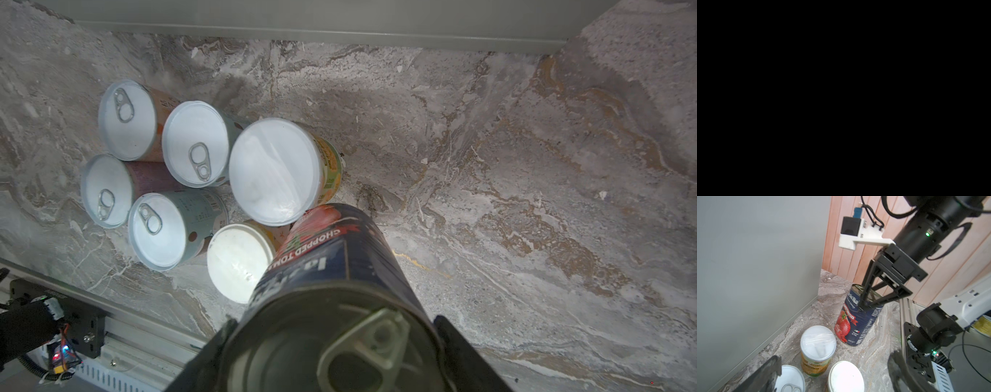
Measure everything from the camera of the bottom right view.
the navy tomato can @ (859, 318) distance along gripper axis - 4.2 inches
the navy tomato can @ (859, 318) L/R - right
